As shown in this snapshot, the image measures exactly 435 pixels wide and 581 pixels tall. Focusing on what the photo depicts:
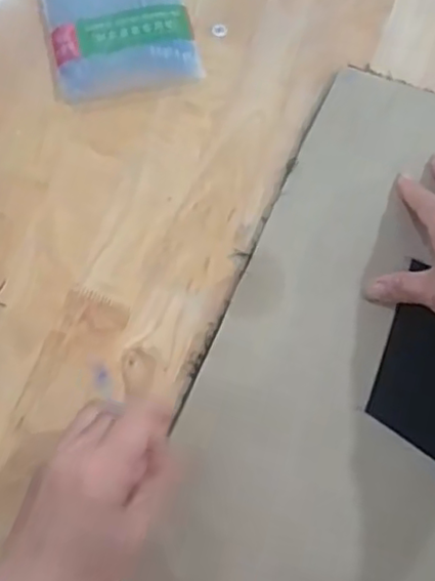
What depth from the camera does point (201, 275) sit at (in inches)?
18.95

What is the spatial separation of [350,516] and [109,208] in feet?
0.864

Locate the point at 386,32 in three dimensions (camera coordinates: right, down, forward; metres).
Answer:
(0.138, -0.209, 0.522)

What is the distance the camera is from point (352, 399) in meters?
0.457

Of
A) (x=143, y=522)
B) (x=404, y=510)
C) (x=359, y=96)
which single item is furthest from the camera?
(x=359, y=96)

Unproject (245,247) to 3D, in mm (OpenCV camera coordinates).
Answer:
(20, -32, 486)

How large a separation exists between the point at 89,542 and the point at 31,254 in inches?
8.33

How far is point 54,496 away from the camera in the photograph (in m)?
0.351

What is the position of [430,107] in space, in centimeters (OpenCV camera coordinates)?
(16.2, -13.9, 49.6)

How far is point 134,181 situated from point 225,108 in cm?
9.4

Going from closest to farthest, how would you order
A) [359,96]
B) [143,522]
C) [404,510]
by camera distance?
[143,522] < [404,510] < [359,96]

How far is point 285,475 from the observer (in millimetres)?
454

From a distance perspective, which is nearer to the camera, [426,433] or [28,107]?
[426,433]

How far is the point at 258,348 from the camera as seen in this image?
1.523 feet

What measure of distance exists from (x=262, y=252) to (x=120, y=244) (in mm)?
104

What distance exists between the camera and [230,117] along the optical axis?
50.8 centimetres

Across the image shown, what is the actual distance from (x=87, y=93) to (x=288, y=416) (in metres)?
0.281

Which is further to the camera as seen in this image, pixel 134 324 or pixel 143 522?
pixel 134 324

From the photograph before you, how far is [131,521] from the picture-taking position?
1.214ft

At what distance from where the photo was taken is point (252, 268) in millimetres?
472

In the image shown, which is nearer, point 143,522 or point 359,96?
point 143,522

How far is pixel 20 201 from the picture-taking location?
0.492 m

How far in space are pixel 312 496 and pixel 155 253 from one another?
0.632ft
